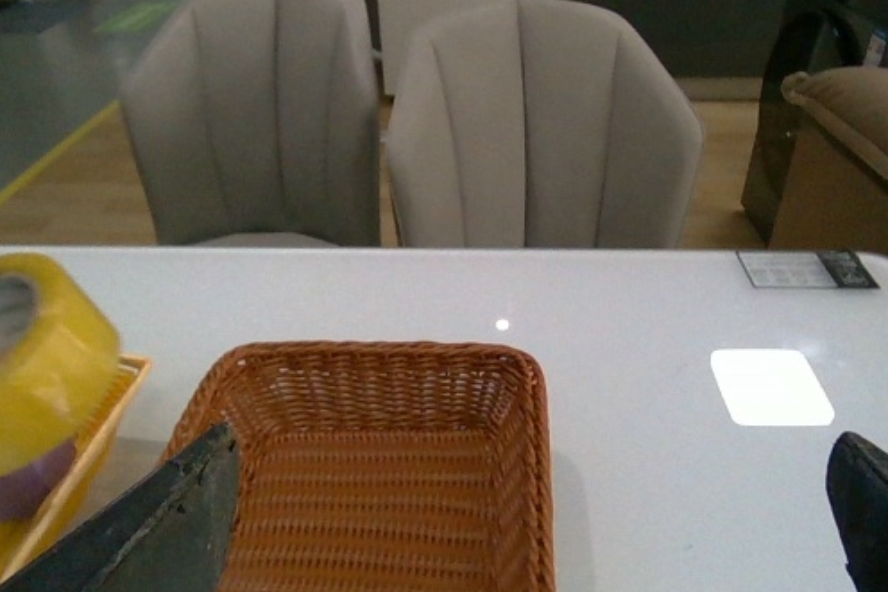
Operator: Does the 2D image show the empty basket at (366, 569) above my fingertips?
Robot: no
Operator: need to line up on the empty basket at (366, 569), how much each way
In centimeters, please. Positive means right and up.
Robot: (-7.8, -31.2)
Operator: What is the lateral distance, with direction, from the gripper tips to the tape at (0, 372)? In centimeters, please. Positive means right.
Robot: -23.4
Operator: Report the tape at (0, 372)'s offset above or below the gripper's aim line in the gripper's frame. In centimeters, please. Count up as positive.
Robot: -13.2
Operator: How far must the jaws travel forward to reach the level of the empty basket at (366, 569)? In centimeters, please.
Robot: 22.8
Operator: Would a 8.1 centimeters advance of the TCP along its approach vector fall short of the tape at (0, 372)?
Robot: yes
